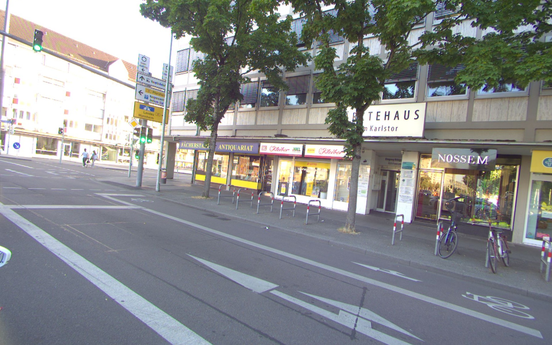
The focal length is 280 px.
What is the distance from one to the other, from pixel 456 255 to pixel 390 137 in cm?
490

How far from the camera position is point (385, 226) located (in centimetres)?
1059

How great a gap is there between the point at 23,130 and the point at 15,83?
6.91 m

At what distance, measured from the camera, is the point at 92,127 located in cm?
5302

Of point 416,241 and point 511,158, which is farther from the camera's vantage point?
point 511,158

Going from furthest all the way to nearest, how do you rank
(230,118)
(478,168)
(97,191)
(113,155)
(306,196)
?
(113,155) → (230,118) → (306,196) → (97,191) → (478,168)

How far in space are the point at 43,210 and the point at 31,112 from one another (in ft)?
169

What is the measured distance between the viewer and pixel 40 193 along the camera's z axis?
377 inches

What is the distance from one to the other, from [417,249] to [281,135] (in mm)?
8368

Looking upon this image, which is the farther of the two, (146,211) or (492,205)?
(492,205)

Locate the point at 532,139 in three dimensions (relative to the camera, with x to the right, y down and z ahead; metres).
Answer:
(8.84, -1.38, 9.81)

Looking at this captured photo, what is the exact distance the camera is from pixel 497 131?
34.2ft

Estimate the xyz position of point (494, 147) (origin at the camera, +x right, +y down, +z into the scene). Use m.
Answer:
(6.87, -1.00, 8.99)

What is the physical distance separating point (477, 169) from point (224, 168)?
1373 cm

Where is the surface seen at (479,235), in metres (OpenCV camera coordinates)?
(7.53, 2.00, 10.58)

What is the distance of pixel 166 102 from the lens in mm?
14344

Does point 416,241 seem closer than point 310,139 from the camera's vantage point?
Yes

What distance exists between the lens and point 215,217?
9.52 metres

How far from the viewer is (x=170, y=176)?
74.3 ft

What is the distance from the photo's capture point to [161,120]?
1618cm

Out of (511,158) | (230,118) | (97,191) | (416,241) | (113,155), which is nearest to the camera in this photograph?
(416,241)

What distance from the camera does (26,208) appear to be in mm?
6877

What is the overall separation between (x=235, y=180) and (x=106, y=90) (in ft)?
163
